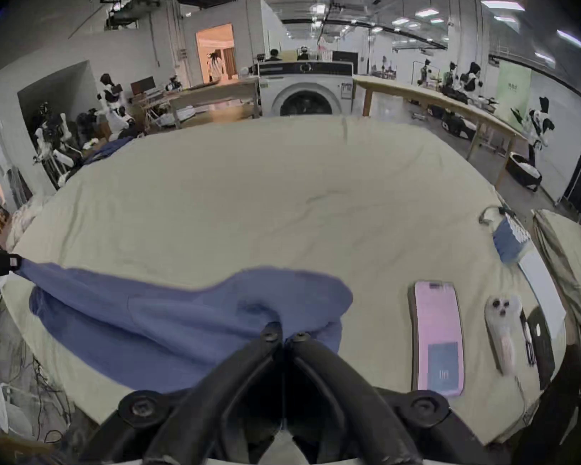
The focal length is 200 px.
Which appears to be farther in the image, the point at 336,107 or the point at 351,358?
the point at 336,107

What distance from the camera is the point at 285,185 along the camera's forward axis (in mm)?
423

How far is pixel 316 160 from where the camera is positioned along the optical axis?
497 millimetres

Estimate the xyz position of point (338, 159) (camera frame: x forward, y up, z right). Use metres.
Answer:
(0.498, 0.189, 0.126)

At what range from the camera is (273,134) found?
2.143 feet

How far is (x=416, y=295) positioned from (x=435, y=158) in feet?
1.828

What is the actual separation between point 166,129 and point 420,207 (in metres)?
4.282

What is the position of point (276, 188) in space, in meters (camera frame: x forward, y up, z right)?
(0.416, 0.092, -0.029)

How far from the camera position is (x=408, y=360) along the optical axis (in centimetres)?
18.4

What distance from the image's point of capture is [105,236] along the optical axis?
33.6 cm

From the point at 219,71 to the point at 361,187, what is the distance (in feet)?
23.364

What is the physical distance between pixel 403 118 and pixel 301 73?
324.1 centimetres

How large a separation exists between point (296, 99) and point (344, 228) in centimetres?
118.0

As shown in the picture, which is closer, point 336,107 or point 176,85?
point 336,107

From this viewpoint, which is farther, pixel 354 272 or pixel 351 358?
pixel 354 272

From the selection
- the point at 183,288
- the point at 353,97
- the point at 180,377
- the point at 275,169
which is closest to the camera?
the point at 180,377

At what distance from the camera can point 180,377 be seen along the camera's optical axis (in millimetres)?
150

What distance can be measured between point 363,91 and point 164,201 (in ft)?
4.477

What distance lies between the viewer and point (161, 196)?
42.2 cm

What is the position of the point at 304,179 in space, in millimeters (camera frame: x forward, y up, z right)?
(437, 118, 32)

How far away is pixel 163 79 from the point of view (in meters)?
3.798

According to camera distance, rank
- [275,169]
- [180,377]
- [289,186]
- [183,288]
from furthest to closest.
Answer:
[275,169] → [289,186] → [183,288] → [180,377]

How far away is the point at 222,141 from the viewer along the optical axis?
649 millimetres
